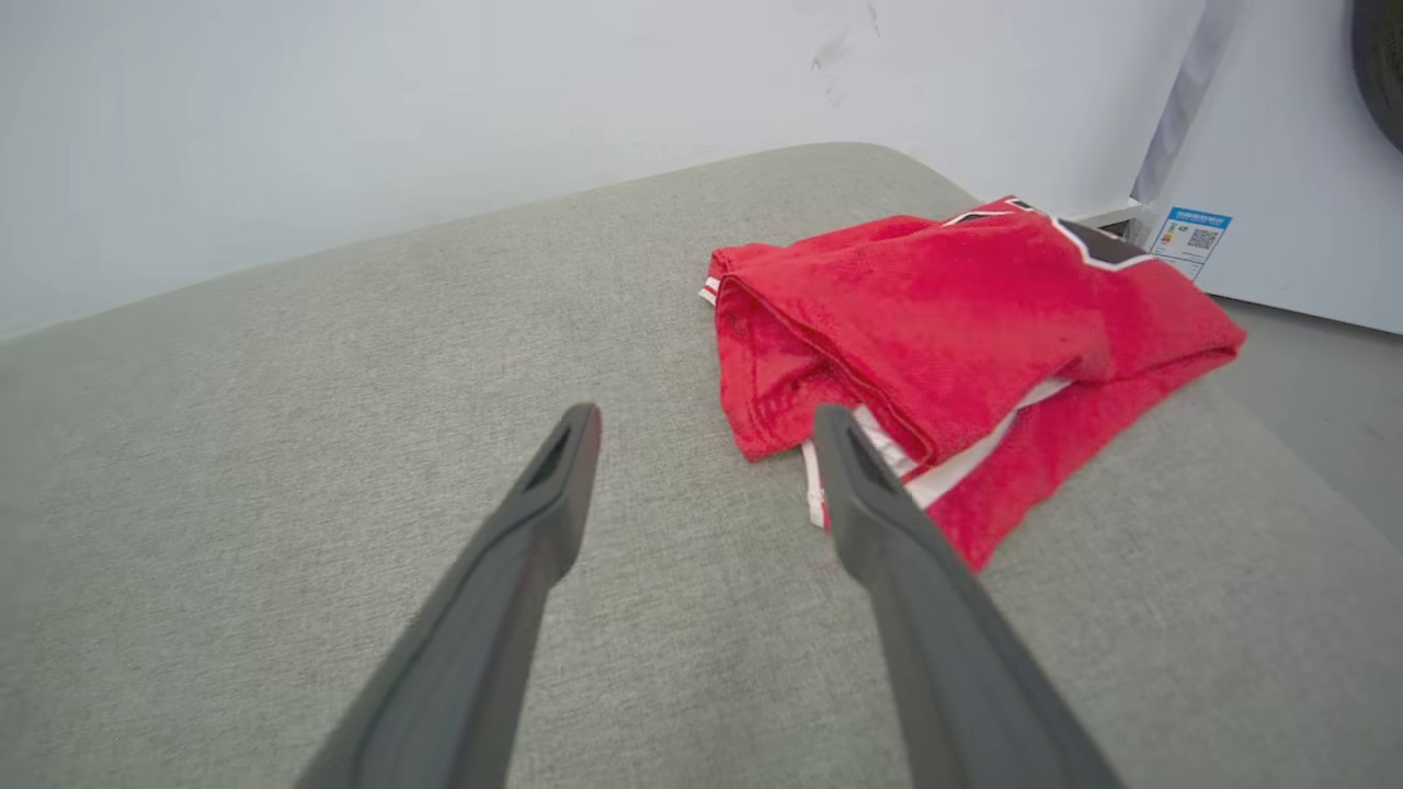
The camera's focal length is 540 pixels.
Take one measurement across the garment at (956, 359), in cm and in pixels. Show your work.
True size ≈ 19.7 cm
Edge pixels: (728, 248), (1114, 436)
Size in pixels = sqrt((1114 - 728)^2 + (436 - 248)^2) = 429 px
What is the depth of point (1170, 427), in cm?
21.4
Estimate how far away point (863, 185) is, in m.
0.394
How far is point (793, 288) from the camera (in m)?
0.228
